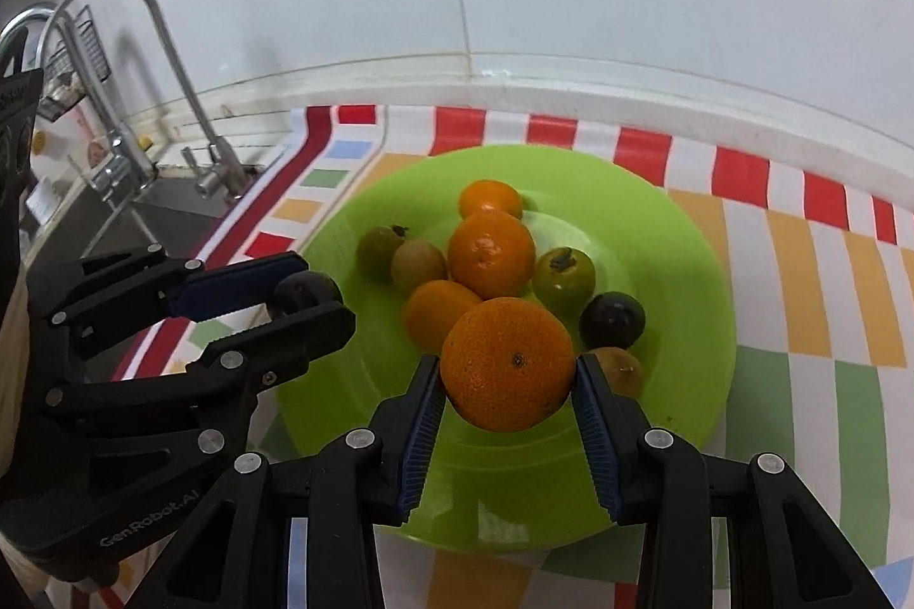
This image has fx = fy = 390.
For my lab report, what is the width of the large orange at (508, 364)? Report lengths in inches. 1.5 in.
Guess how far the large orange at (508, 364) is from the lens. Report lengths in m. 0.102 m.
